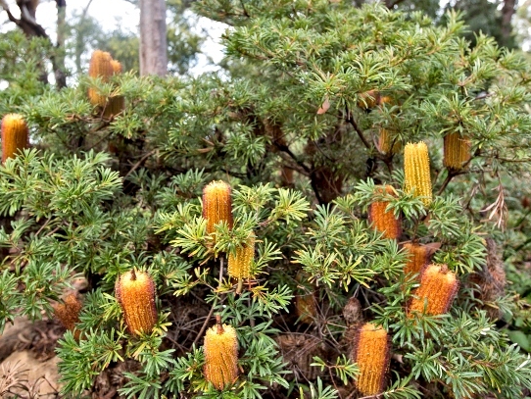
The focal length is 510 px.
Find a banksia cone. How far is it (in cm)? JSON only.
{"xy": [220, 356], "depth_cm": 107.8}
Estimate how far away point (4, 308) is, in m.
1.19
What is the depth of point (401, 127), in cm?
144.2
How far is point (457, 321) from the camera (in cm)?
126.6
